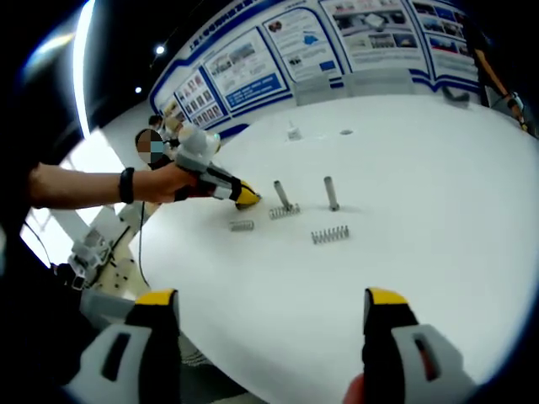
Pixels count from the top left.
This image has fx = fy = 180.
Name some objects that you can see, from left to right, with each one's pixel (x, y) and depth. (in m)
- black wristband: [125, 183]; 0.224 m
- poster board: [197, 98]; 2.604 m
- poster board: [244, 71]; 1.921 m
- metal spring: [248, 225]; 0.317 m
- metal rod: [278, 187]; 0.282 m
- metal spring: [279, 212]; 0.313 m
- metal rod: [333, 206]; 0.262 m
- metal spring: [340, 232]; 0.219 m

